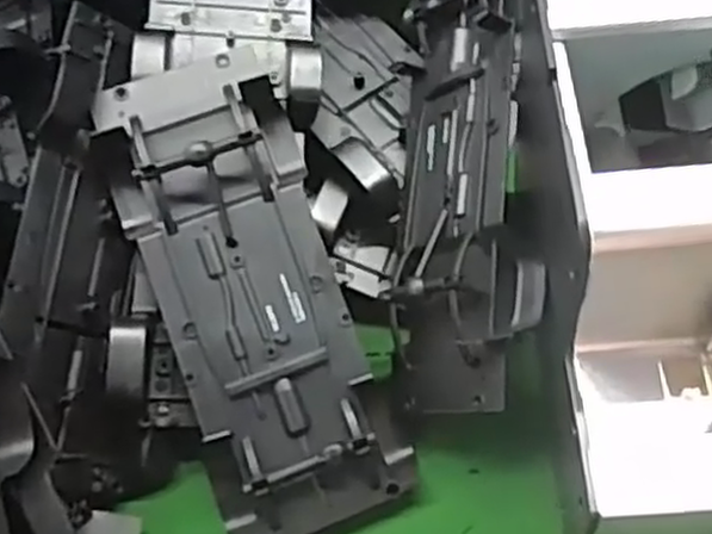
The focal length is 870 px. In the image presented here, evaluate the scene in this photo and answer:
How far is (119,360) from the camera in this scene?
33.8 cm

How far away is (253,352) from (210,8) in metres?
0.16

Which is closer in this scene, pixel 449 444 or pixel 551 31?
pixel 551 31

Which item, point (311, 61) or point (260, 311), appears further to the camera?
point (311, 61)

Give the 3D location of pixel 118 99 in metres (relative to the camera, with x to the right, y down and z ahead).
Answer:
(-0.099, -0.070, 0.365)

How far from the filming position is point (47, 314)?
1.140 ft

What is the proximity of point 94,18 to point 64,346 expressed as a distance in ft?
0.46

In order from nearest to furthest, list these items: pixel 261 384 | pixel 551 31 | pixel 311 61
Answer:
pixel 551 31 → pixel 261 384 → pixel 311 61

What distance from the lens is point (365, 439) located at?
1.096 feet

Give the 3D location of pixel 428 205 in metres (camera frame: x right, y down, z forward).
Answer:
(0.030, -0.025, 0.354)

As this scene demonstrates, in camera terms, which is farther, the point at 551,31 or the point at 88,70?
the point at 88,70

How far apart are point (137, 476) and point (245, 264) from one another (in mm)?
94

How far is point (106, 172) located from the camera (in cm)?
36.8

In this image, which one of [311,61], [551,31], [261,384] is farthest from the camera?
[311,61]

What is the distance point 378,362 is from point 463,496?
62 mm

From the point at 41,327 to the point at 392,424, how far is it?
0.474 ft

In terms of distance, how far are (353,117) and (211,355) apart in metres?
0.13

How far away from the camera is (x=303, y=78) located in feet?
1.24

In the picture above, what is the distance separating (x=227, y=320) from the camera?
0.35 m

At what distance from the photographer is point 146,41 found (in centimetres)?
37.6

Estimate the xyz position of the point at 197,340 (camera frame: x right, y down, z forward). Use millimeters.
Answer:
(-62, 28, 344)

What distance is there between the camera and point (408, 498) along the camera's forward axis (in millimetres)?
348

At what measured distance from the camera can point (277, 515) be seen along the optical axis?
1.103 feet
